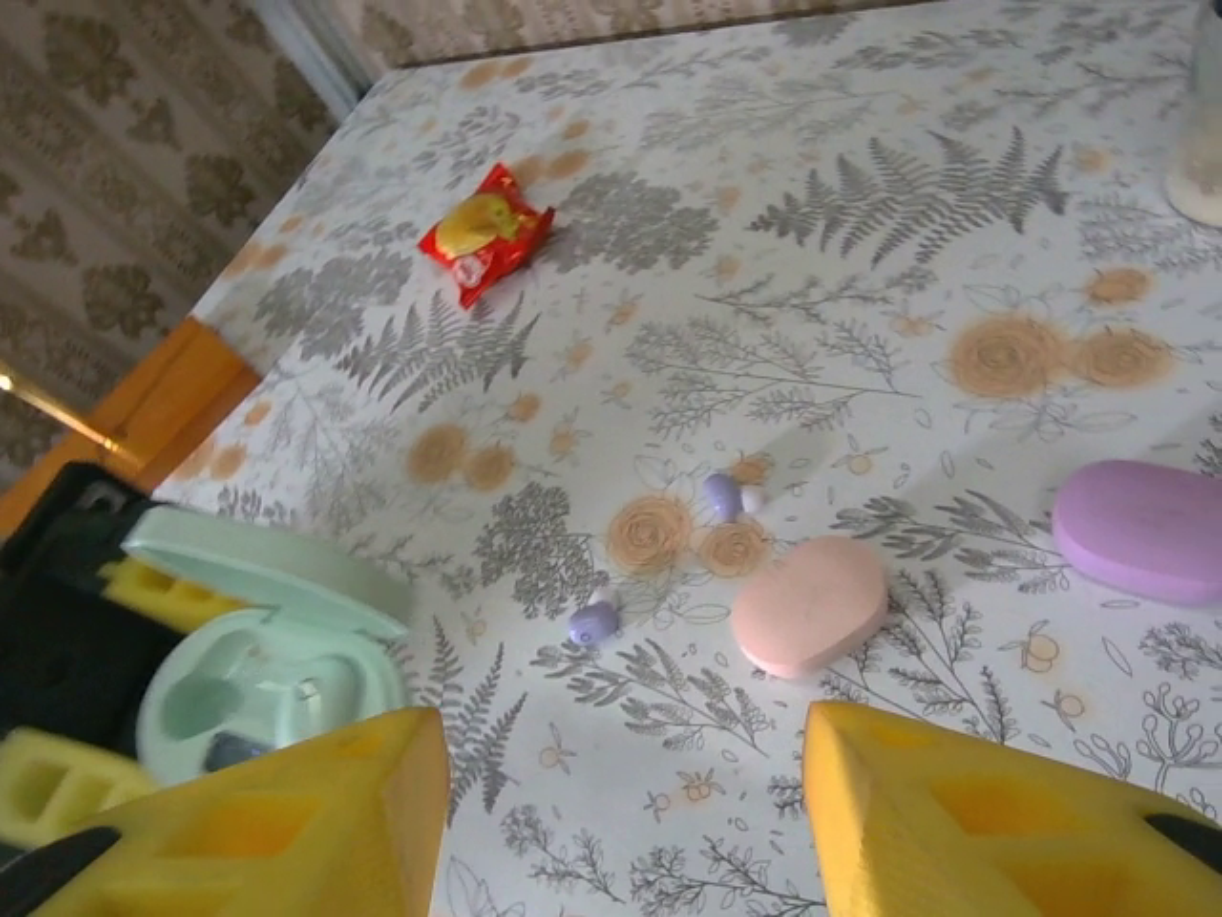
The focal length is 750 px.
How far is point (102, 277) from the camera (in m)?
0.652
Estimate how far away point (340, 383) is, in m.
0.498
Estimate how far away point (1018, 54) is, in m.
0.414
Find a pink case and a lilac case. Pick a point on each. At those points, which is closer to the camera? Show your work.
Pink case: at (812, 606), depth ≈ 26.8 cm
Lilac case: at (1135, 524), depth ≈ 24.1 cm
Compare the depths: 24.1 < 26.8
Answer: lilac case
